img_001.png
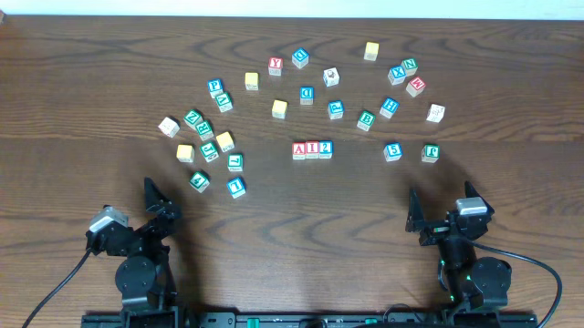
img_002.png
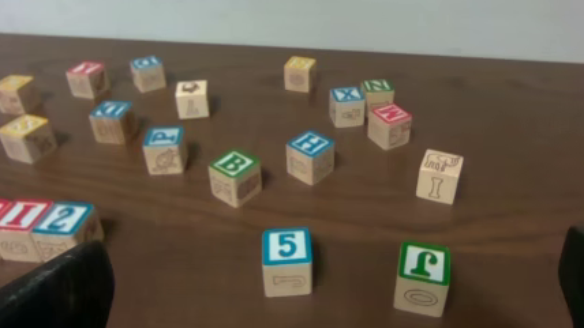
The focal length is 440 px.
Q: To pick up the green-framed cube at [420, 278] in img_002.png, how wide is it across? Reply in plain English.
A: The estimated width of the green-framed cube at [420, 278] in img_002.png is 2.9 cm.
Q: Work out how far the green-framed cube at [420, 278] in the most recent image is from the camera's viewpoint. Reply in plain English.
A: The camera is separated from the green-framed cube at [420, 278] in the most recent image by 25.7 cm.
